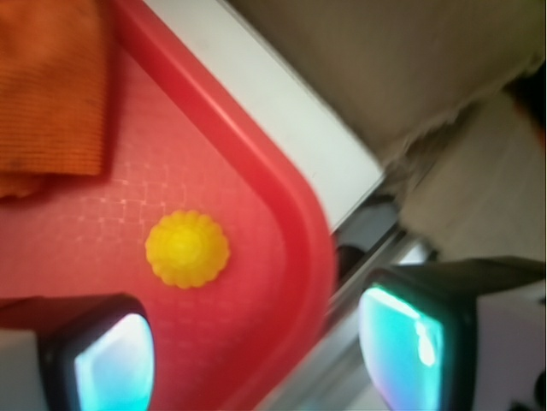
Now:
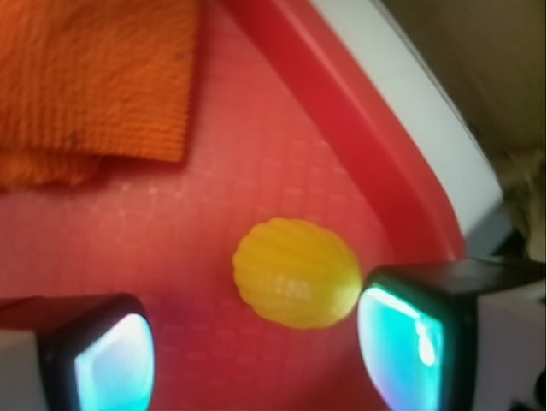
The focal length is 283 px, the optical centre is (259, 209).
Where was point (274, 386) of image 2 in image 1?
[190, 346]
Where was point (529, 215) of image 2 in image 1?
[407, 192]
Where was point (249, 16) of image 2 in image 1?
[147, 63]
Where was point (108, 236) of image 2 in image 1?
[51, 235]
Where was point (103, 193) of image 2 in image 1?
[46, 204]
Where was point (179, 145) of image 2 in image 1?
[95, 163]
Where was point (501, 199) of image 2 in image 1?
[384, 182]
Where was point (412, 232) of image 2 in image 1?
[288, 213]
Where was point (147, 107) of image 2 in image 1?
[65, 138]
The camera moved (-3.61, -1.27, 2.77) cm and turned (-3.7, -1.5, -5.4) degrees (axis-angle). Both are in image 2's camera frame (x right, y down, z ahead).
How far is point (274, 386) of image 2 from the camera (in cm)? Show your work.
In image 1: (190, 346)
Lens distortion: small
Corrected for the turn = (190, 346) rotated by (3.7, 1.5, 5.4) degrees = (188, 317)
Disparity in x = 188 - 274 = -86 px
Pixels from centre = 188 - 259 = -71 px
Depth = (focal length × move right - pixels from centre × move ahead) / disparity = (283 × (-3.61) - (-71) × 2.77) / (-86) = (-1021.63 - (-196.67)) / (-86) = -824.96 / (-86) = 9.6 cm
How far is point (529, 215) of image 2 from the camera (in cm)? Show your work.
In image 1: (407, 192)
Lens distortion: too large to triangulate
Depth ≈ 10.9 cm
